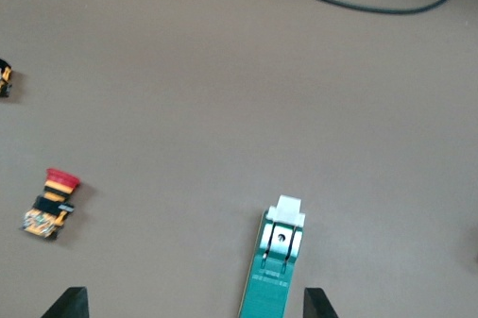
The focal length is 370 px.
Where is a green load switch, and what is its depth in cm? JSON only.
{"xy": [281, 227], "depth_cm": 37.6}
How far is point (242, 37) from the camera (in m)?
0.50
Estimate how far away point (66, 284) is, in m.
0.40
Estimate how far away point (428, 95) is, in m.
0.48
